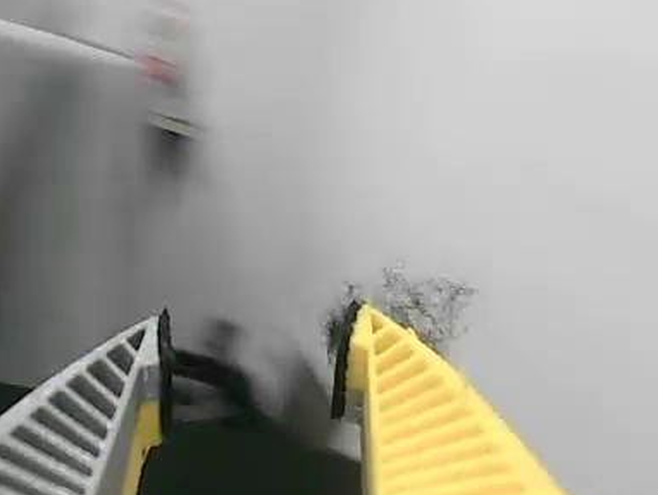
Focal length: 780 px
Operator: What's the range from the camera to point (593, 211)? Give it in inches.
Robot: 39.0 in
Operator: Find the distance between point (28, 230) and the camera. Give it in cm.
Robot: 64.4 cm
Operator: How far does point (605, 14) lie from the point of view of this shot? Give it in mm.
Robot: 1015 mm
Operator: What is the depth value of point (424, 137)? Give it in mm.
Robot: 1327 mm
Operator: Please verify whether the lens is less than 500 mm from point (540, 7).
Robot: no
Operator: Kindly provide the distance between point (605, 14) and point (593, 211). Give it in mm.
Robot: 252 mm
